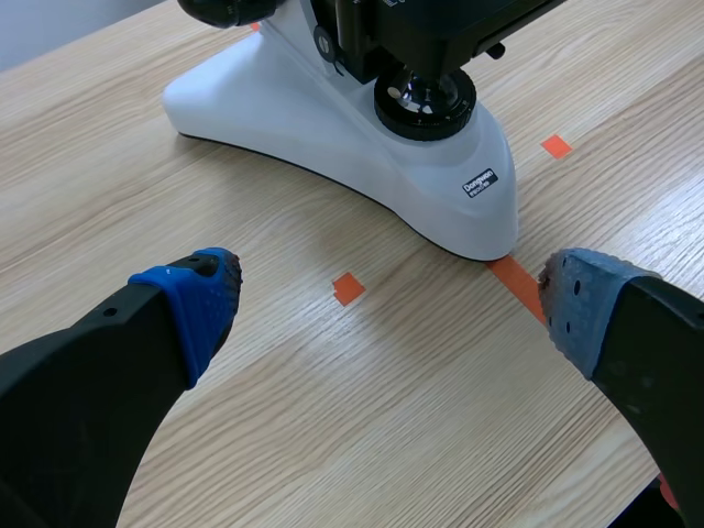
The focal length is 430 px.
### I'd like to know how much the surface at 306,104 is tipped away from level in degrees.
Approximately 26 degrees.

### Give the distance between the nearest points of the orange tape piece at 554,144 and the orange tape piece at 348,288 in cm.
Approximately 20 cm.

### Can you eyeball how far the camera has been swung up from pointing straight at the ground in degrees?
Approximately 27 degrees.

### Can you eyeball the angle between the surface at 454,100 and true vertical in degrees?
Approximately 73 degrees.

